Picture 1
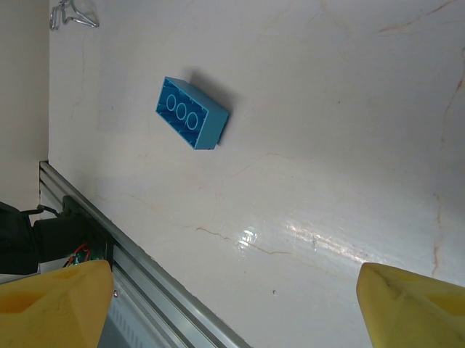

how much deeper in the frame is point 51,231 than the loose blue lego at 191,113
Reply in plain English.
Something like 18.8 cm.
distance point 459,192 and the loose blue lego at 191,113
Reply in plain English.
roughly 16.4 cm
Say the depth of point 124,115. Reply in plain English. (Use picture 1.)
The camera is 33.7 cm from point 124,115.
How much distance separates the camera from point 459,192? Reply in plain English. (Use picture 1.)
I'd estimate 11.9 cm.
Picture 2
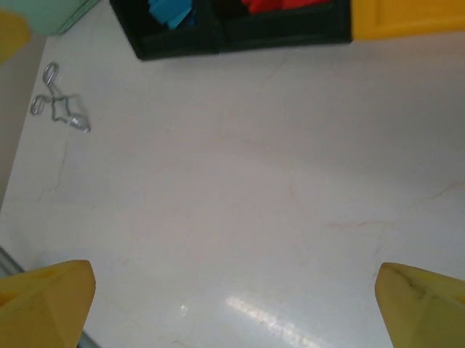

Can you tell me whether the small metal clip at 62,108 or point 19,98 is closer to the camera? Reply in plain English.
It looks like the small metal clip at 62,108 is nearer.
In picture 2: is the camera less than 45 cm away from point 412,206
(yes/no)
Yes
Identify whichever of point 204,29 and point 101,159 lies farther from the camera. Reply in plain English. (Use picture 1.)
point 101,159
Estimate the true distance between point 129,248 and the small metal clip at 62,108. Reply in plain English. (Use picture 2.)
They're about 30.0 cm apart.
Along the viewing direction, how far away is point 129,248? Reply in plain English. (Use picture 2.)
That's 33.5 cm.
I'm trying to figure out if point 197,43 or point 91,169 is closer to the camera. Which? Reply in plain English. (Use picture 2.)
Point 197,43 is closest.
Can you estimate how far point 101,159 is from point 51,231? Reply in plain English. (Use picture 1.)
They're about 12.5 cm apart.
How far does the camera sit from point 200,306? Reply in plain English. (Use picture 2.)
Maybe 26.6 cm.
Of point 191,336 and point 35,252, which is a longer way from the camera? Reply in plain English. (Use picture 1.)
My answer is point 35,252.
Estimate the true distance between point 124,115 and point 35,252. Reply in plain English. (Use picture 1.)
~22.6 cm
